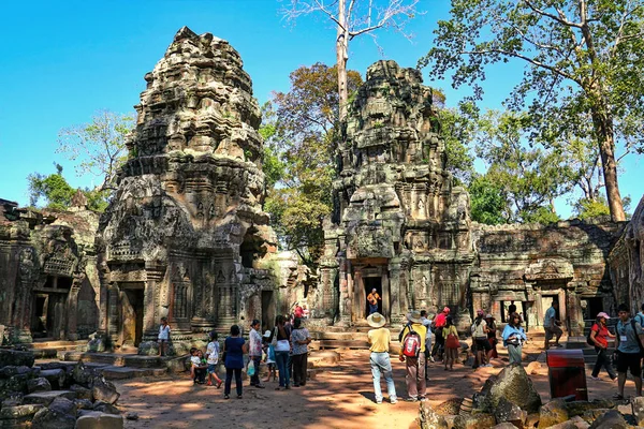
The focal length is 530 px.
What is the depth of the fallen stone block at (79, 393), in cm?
815.6
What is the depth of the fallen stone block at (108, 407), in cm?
739.5
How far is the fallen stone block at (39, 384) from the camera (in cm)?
792.6
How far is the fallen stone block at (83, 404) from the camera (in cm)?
739.5
